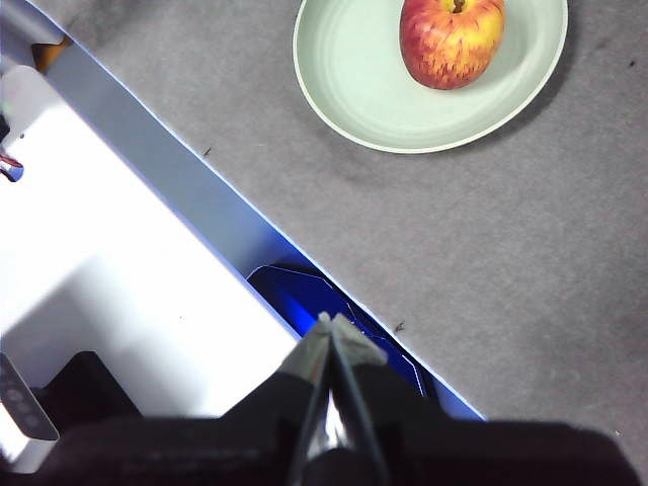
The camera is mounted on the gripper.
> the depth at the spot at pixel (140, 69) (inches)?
16.9 in
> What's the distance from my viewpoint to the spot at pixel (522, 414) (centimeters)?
29.8 cm
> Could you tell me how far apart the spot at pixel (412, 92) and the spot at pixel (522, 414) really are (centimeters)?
24.4 cm
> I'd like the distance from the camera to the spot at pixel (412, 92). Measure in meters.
0.358 m
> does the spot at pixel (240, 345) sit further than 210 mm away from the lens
yep
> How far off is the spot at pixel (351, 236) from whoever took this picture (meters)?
0.350 m
